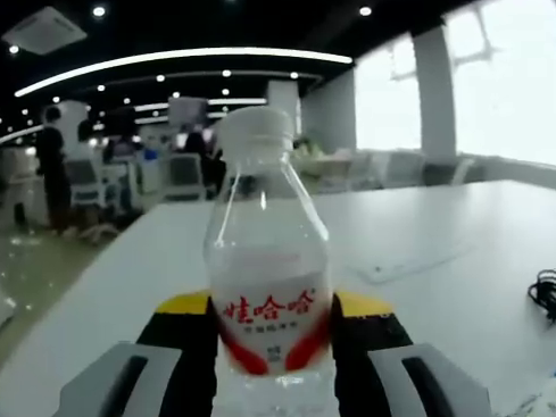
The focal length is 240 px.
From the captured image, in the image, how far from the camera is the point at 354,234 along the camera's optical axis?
49.6cm

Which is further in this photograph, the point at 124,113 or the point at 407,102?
the point at 407,102

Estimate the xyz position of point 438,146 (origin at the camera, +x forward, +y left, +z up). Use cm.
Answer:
(242.4, -197.7, 72.6)

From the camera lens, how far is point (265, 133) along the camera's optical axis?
0.292ft

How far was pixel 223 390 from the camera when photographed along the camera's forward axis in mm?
152

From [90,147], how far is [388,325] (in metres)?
2.720

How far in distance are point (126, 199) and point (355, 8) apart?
4.030 meters

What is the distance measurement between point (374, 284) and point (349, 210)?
0.400 m

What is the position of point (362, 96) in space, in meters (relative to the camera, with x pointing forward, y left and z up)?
(3.903, -1.561, 2.035)

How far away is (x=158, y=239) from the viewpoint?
0.475 meters

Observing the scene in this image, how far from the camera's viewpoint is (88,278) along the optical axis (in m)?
0.285

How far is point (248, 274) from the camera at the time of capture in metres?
0.082

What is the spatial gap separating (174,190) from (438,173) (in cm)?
263.0

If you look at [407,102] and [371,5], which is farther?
[407,102]

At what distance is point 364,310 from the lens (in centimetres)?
8.5

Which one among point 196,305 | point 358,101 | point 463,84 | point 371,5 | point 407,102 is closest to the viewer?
point 196,305

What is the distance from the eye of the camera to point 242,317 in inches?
3.30

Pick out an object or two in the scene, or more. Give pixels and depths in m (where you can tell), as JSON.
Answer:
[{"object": "white table", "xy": [434, 231], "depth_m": 0.472}, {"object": "white screw cap", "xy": [255, 135], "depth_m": 0.088}, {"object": "white label", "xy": [271, 316], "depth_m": 0.083}, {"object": "small clear plastic water bottle", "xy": [270, 265]}]
